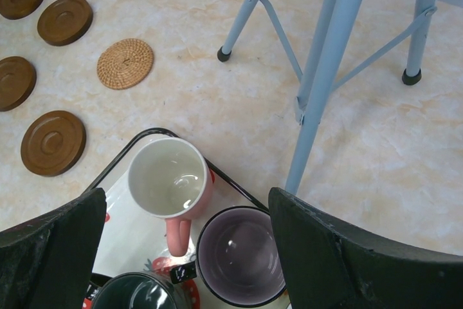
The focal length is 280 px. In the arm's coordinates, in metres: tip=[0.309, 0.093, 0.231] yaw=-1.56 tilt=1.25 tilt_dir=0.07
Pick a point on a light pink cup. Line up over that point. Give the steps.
Light pink cup: pixel (170, 185)
Spot straight below the gripper: (215, 228)
Gap right in the picture ≈ -0.064 m
Gap up in the picture ≈ 0.065 m
Picture right, in the arm's axes = (cos(yaw), sin(yaw)) = (cos(-1.56), sin(-1.56)) = (0.011, -1.000)
Picture up, in the arm's axes = (-sin(yaw), cos(yaw)) = (1.000, 0.011)
Move = gap right × picture right + gap up × picture up = -0.064 × (0.011, -1.000) + 0.065 × (1.000, 0.011) = (0.064, 0.065) m
Goal = tip + move = (0.309, 0.093) + (0.064, 0.065) = (0.373, 0.158) m
Length of the move = √(0.064² + 0.065²) = 0.091 m
Lined up already (within 0.02 m)? 0.091 ≥ 0.02, so no
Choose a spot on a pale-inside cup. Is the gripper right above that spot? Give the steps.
Pale-inside cup: pixel (238, 259)
Spot straight below the gripper: (215, 228)
Gap right in the picture ≈ 0.020 m
Gap up in the picture ≈ -0.028 m
Picture right, in the arm's axes = (cos(yaw), sin(yaw)) = (cos(-1.56), sin(-1.56)) = (0.011, -1.000)
Picture up, in the arm's axes = (-sin(yaw), cos(yaw)) = (1.000, 0.011)
Move = gap right × picture right + gap up × picture up = 0.020 × (0.011, -1.000) + (-0.028) × (1.000, 0.011) = (-0.028, -0.020) m
Goal = tip + move = (0.309, 0.093) + (-0.028, -0.020) = (0.281, 0.073) m
Length of the move = √((-0.028)² + (-0.020)²) = 0.034 m
Lined up (within 0.02 m)? 0.034 ≥ 0.02, so no
